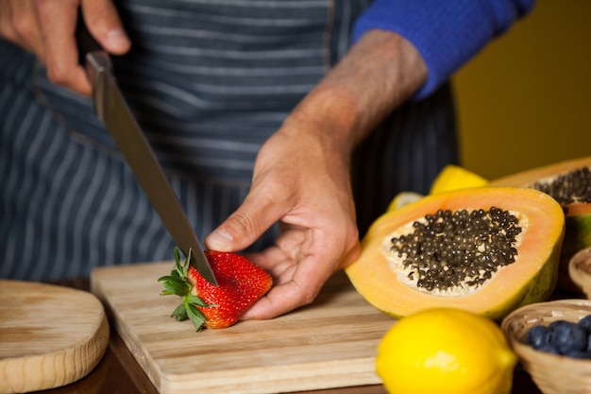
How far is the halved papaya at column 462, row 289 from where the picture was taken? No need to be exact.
I'd estimate 857 mm.

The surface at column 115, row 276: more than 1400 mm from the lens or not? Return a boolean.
False

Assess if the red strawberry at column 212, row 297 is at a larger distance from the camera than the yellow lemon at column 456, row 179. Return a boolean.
False

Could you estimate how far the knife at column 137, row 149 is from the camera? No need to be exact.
879 mm from the camera.

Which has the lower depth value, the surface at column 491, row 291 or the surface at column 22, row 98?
Pretty sure it's the surface at column 491, row 291.

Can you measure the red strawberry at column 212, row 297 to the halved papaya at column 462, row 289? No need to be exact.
Straight line: 169 mm.

